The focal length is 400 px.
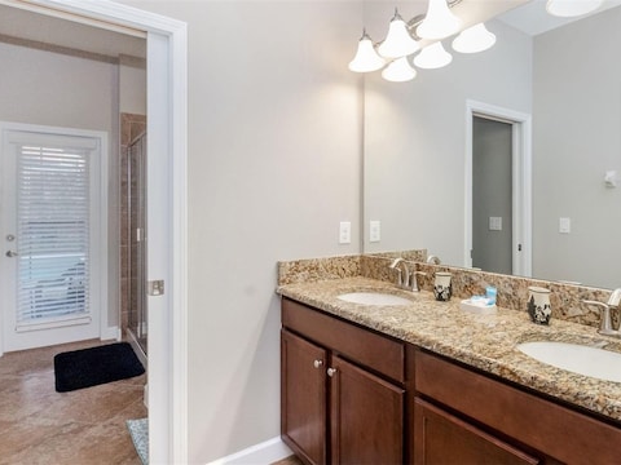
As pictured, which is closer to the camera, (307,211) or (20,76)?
(307,211)

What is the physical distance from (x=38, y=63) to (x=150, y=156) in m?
2.97

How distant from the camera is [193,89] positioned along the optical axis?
1773 millimetres

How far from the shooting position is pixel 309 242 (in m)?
2.10

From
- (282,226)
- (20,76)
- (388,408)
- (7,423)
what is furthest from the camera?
(20,76)

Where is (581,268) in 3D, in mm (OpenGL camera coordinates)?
(960, -126, -1341)

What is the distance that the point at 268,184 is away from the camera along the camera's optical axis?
1965 mm

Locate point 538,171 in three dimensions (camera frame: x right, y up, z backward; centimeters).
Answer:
(91, 24, -152)

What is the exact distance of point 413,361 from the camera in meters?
1.24

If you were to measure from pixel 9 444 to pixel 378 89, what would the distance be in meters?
2.79

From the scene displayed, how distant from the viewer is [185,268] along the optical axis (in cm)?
177

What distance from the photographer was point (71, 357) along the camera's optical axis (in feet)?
11.9

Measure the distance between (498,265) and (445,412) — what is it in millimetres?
745

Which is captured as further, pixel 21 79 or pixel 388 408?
pixel 21 79

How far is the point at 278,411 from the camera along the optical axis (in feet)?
6.67

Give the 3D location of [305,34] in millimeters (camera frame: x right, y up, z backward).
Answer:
(-18, 1017, -2049)

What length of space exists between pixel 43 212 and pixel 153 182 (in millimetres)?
2830

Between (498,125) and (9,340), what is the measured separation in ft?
14.3

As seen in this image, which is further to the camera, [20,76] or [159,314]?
[20,76]

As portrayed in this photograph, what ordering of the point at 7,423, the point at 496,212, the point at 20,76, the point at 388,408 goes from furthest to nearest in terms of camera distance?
the point at 20,76 → the point at 7,423 → the point at 496,212 → the point at 388,408

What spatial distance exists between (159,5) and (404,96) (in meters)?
1.21

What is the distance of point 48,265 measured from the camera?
3975mm

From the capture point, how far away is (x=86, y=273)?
4119 millimetres
